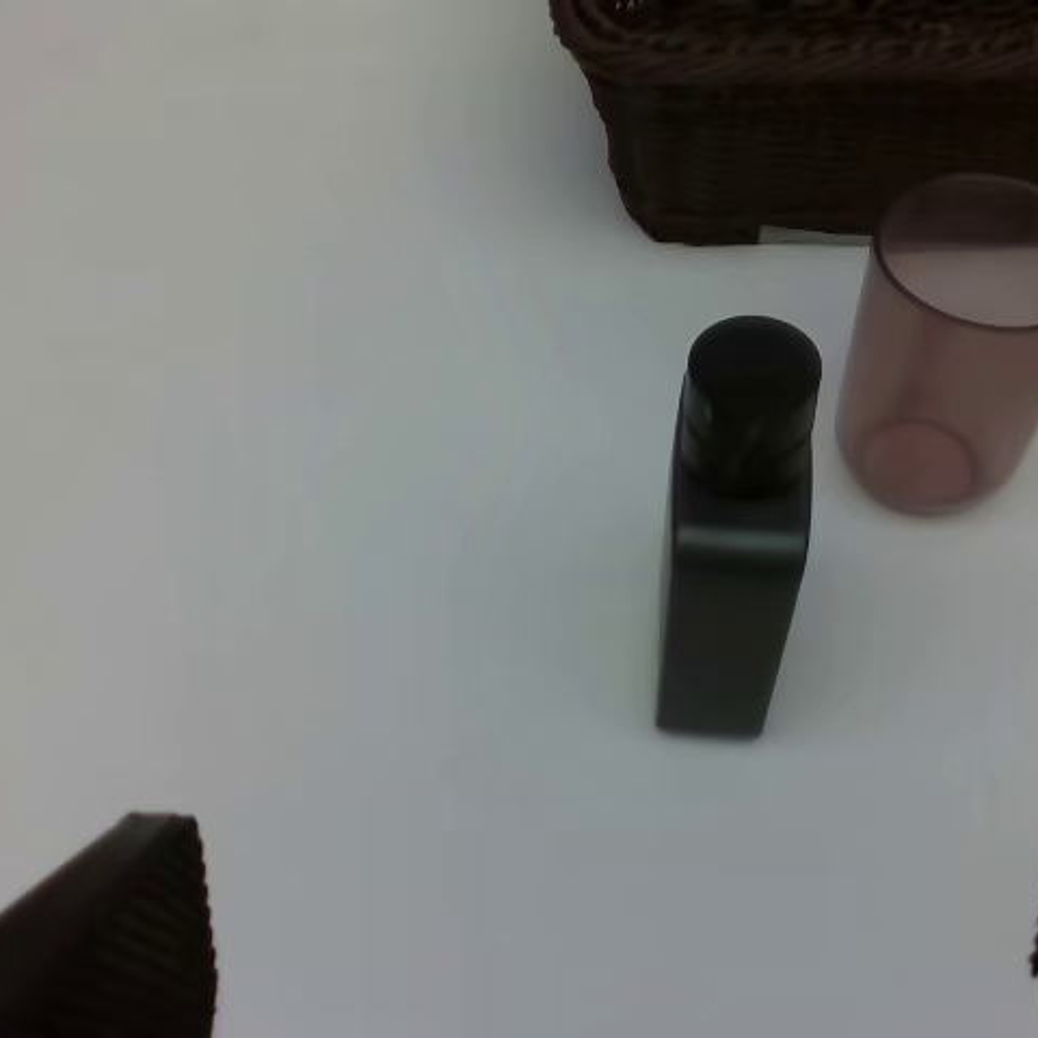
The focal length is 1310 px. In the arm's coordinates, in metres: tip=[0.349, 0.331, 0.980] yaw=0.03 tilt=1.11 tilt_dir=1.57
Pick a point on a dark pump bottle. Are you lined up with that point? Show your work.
Dark pump bottle: at (740, 459)
Spot straight below the gripper: below the image
Error right in the image: about 0.039 m
Error up in the image: about 0.152 m
Image right, in the arm's axes = (cos(yaw), sin(yaw)) = (cos(0.03), sin(0.03)) = (1.000, 0.030)
Image up, in the arm's axes = (-sin(yaw), cos(yaw)) = (-0.030, 1.000)
Move = error right * image right + error up * image up = 0.039 * (1.000, 0.030) + 0.152 * (-0.030, 1.000) = (0.034, 0.153) m
Goal = tip + move = (0.349, 0.331) + (0.034, 0.153) = (0.383, 0.484) m
Length of the move = sqrt(0.034^2 + 0.153^2) = 0.157 m
Lined up (within 0.02 m)? 0.157 >= 0.02, so no
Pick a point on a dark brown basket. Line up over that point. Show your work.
Dark brown basket: at (755, 113)
Spot straight below the gripper: below the image
Error right in the image: about 0.062 m
Error up in the image: about 0.336 m
Image right, in the arm's axes = (cos(yaw), sin(yaw)) = (cos(0.03), sin(0.03)) = (1.000, 0.030)
Image up, in the arm's axes = (-sin(yaw), cos(yaw)) = (-0.030, 1.000)
Move = error right * image right + error up * image up = 0.062 * (1.000, 0.030) + 0.336 * (-0.030, 1.000) = (0.052, 0.338) m
Goal = tip + move = (0.349, 0.331) + (0.052, 0.338) = (0.401, 0.669) m
Length of the move = sqrt(0.052^2 + 0.338^2) = 0.342 m
Lined up already (within 0.02 m)? 0.342 >= 0.02, so no
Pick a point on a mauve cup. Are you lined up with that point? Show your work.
Mauve cup: at (985, 282)
Spot straight below the gripper: below the image
Error right in the image: about 0.127 m
Error up in the image: about 0.259 m
Image right, in the arm's axes = (cos(yaw), sin(yaw)) = (cos(0.03), sin(0.03)) = (1.000, 0.030)
Image up, in the arm's axes = (-sin(yaw), cos(yaw)) = (-0.030, 1.000)
Move = error right * image right + error up * image up = 0.127 * (1.000, 0.030) + 0.259 * (-0.030, 1.000) = (0.119, 0.263) m
Goal = tip + move = (0.349, 0.331) + (0.119, 0.263) = (0.468, 0.594) m
Length of the move = sqrt(0.119^2 + 0.263^2) = 0.289 m
Lined up (within 0.02 m)? 0.289 >= 0.02, so no
